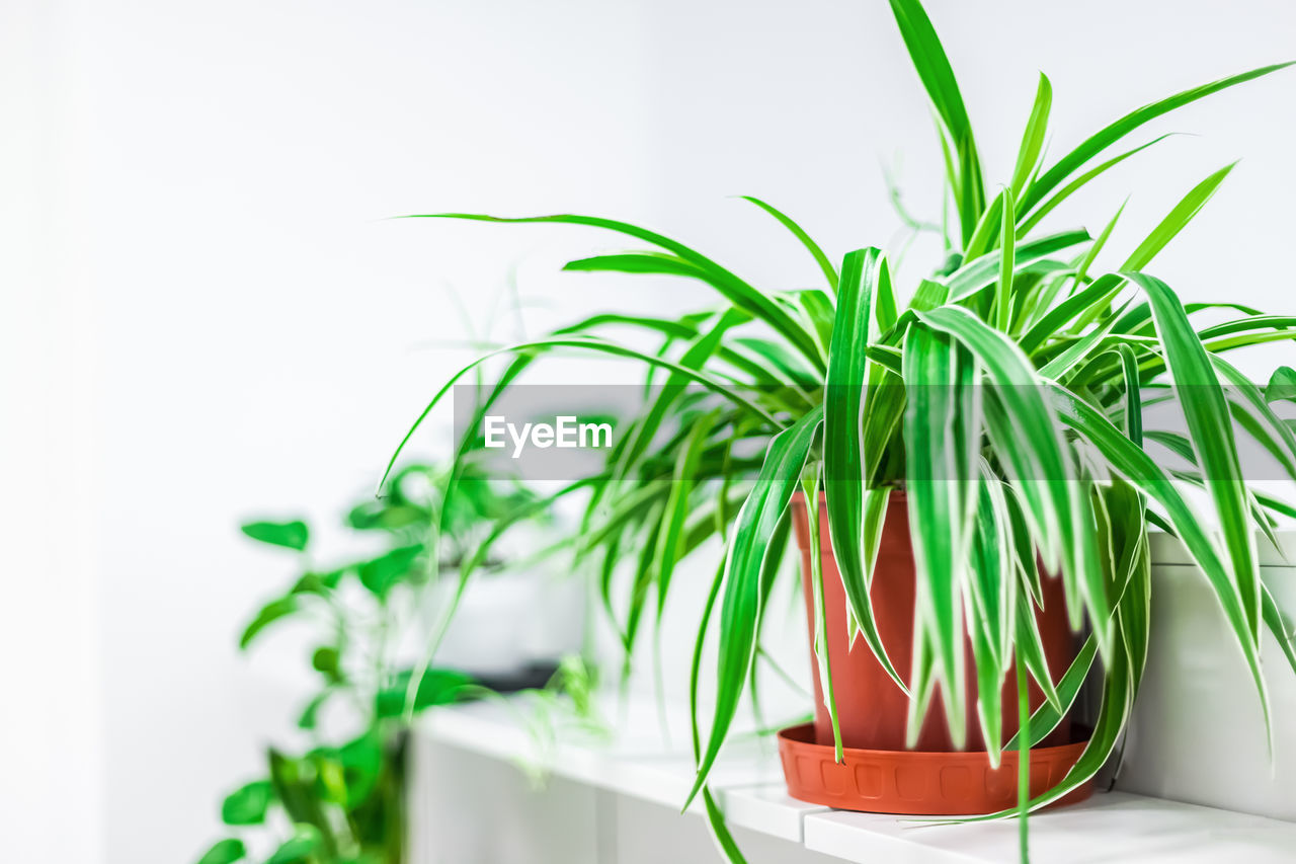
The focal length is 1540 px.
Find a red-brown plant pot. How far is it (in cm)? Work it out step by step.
Position in the image: (888, 705)
Opposite edges: (792, 502), (991, 811)
Apparent span = √((991 - 792)² + (811 - 502)²) = 368 px
True span ≈ 16.7 cm
Depth = focal length · true span / apparent span = 1540 · 16.7 / 368 = 69.9 cm
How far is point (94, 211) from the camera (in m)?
1.158
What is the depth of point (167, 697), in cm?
115.5
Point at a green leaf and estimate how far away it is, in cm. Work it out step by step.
Position in the image: (851, 440)
Opposite edges: (851, 253), (901, 689)
Apparent span = √((901 - 851)² + (689 - 253)²) = 439 px
True span ≈ 18.3 cm
Depth = focal length · true span / apparent span = 1540 · 18.3 / 439 = 64.2 cm
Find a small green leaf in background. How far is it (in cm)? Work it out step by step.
Position in the image: (426, 692)
Opposite edges: (375, 703), (472, 679)
Apparent span = √((472 - 375)² + (703 - 679)²) = 100 px
True span ≈ 6.6 cm
Depth = focal length · true span / apparent span = 1540 · 6.6 / 100 = 101.6 cm
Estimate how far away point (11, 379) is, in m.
1.175
